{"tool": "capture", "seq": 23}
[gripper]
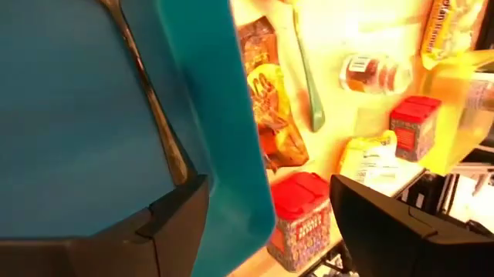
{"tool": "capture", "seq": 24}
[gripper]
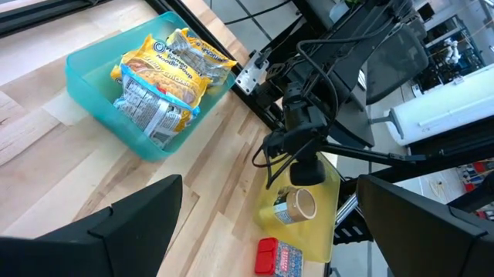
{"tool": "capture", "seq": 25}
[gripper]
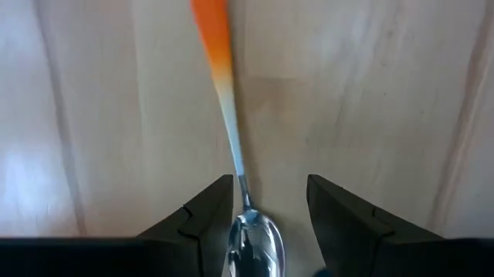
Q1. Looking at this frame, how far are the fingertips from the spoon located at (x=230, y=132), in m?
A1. 0.036 meters

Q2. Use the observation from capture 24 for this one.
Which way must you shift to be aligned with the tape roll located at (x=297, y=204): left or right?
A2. Right

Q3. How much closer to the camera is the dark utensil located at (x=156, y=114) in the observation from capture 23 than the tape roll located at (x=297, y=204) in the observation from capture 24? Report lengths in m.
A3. 0.277 meters

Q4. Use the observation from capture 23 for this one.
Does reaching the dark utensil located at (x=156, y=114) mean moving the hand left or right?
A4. Left

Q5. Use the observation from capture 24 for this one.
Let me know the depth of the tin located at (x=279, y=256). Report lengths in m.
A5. 0.452 meters

